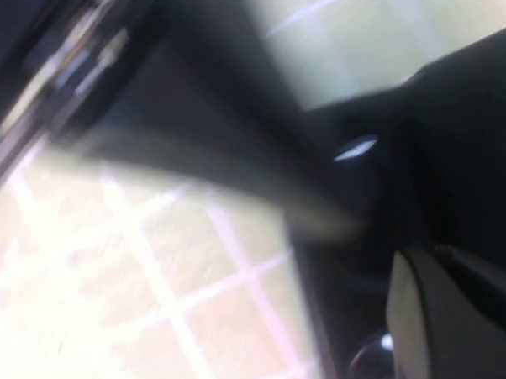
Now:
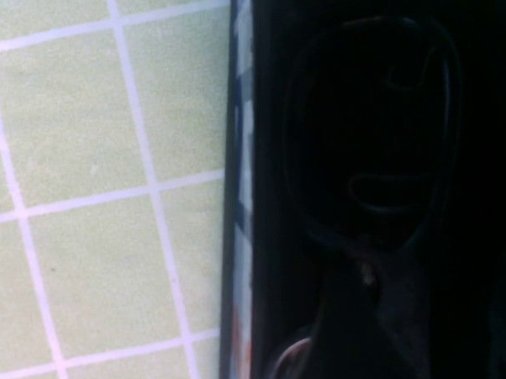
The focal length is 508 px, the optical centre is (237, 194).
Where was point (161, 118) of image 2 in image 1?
[240, 231]
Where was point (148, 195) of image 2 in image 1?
[243, 282]
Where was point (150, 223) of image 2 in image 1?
[248, 300]
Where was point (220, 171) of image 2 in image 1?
[285, 255]
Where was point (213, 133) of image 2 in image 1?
[274, 232]
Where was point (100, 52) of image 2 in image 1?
[194, 201]
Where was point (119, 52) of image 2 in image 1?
[205, 198]
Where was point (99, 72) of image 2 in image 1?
[196, 213]
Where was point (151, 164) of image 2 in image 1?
[240, 261]
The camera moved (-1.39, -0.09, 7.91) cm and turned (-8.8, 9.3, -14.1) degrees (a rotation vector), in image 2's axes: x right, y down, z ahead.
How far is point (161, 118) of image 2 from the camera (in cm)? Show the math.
Match in image 1: (240, 231)
Lens distortion: small
Without the rotation = (240, 231) rotated by (8.8, -9.3, 14.1) degrees = (158, 143)
Parallax in y = 143 - 118 = 25 px
Pixels from centre = 143 - 194 = -51 px
Depth = (focal length · move down - pixels from centre · move ahead) / parallax = (508 · (-0.09) - (-51) · 7.91) / 25 = (-45.72 - (-403.41)) / 25 = 357.69 / 25 = 14.3 cm
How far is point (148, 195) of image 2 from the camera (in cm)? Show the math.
Match in image 1: (243, 282)
Lens distortion: small
Without the rotation = (243, 282) rotated by (8.8, -9.3, 14.1) degrees = (149, 193)
Parallax in y = 193 - 195 = -2 px, too small to triangulate
Depth ≈ 15.1 cm
